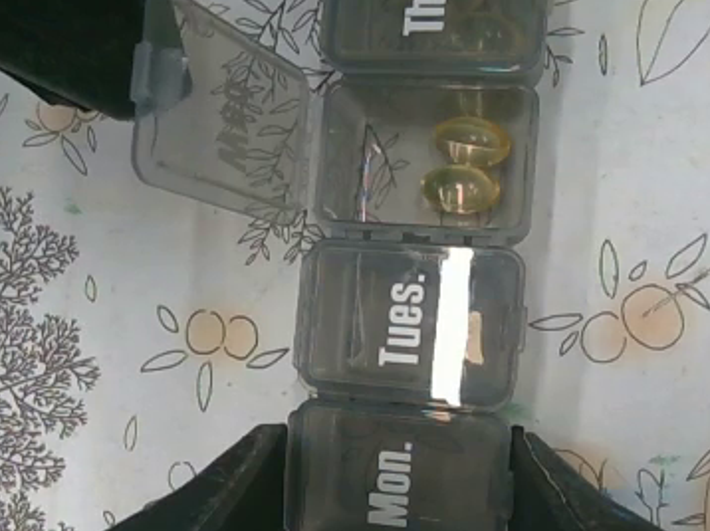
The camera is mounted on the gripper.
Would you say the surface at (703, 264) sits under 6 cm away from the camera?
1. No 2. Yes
1
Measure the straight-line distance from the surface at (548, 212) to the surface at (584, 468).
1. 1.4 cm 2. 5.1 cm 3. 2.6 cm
2
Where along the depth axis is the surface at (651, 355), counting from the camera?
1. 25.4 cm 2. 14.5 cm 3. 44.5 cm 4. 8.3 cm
2
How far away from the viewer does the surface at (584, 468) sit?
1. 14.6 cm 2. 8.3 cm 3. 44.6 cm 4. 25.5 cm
1
